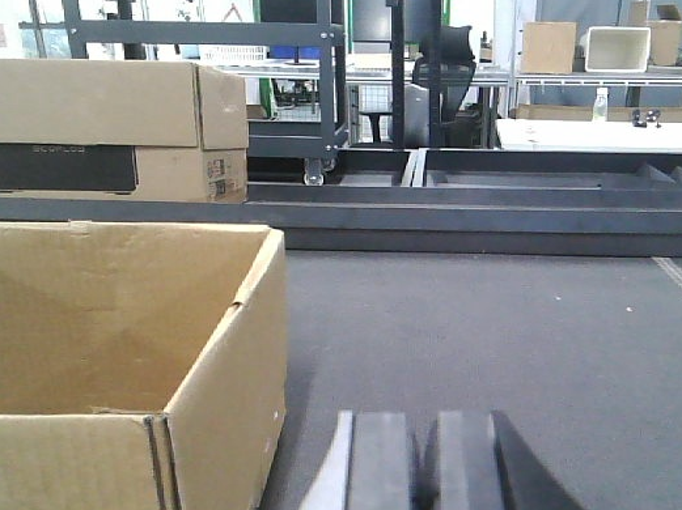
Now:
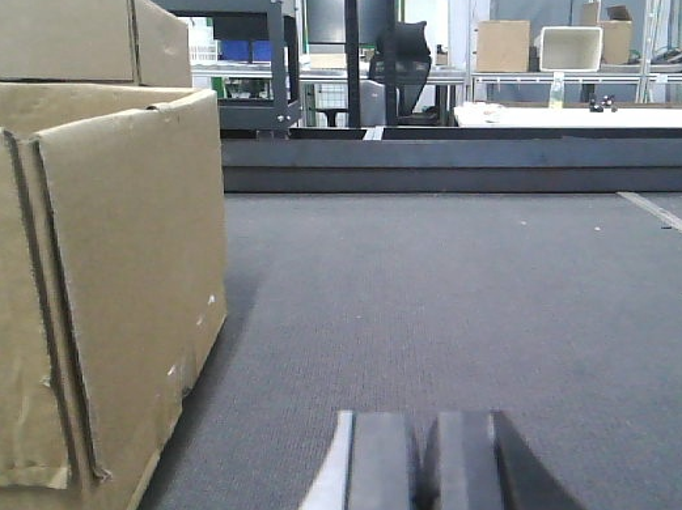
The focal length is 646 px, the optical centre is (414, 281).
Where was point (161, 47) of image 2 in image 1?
[222, 108]
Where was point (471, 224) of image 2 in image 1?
[508, 299]
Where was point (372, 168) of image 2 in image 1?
[415, 230]
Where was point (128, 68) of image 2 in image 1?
[193, 135]
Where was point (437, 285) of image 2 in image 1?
[474, 381]
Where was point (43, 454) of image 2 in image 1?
out of view
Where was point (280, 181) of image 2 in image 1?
[330, 240]
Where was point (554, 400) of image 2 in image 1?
out of view
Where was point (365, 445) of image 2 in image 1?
on the gripper
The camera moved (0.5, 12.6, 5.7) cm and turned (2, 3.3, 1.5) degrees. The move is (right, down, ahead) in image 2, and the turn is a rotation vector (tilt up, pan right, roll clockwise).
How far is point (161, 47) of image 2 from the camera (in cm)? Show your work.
In image 1: (222, 108)
Lens distortion: small
With the camera's turn undone = (222, 108) rotated by (-2, -3.3, -1.5) degrees = (178, 134)
Parallax in y = 134 - 47 = 87 px
Pixels from centre = 134 - 281 = -147 px
Depth = (focal length × move down - pixels from centre × move ahead) / parallax = (646 × 12.6 - (-147) × 5.7) / 87 = (8139.6 - (-837.9)) / 87 = 8977.5 / 87 = 103.2 cm
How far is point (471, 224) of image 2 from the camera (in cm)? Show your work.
In image 1: (508, 299)
Lens distortion: small
With the camera's turn undone = (508, 299) rotated by (-2, -3.3, -1.5) degrees = (471, 319)
Parallax in y = 319 - 224 = 95 px
Pixels from centre = 319 - 281 = 38 px
Depth = (focal length × move down - pixels from centre × move ahead) / parallax = (646 × 12.6 - 38 × 5.7) / 95 = (8139.6 - 216.6) / 95 = 7923 / 95 = 83.4 cm
